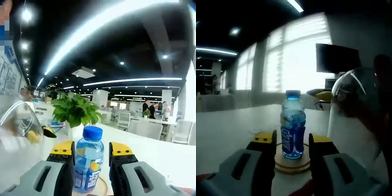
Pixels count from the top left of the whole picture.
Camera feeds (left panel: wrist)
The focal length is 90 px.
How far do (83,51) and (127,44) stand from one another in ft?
4.935

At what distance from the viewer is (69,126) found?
575 mm

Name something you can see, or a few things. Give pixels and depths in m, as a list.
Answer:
- bottle (88, 163): 0.134 m
- green potted plant (75, 110): 0.535 m

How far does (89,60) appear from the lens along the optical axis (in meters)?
3.210

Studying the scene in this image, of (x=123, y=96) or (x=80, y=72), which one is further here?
(x=123, y=96)

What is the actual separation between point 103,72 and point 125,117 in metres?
2.255

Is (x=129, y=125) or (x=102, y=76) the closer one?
(x=129, y=125)

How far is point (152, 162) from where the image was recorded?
30.4cm

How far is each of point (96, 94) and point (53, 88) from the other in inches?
111.57

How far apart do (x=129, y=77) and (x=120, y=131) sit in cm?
341.9

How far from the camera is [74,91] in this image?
559.0 centimetres

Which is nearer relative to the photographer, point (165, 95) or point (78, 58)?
point (78, 58)

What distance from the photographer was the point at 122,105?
17.022ft

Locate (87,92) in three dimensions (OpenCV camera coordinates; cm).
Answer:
(-69.1, -39.6, 574.3)

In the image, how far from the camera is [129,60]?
2.783 m

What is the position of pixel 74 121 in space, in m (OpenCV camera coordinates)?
(-0.149, 0.156, 0.534)

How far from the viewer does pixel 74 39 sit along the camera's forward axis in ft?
6.442

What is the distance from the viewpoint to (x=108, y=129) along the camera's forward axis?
3.264 feet
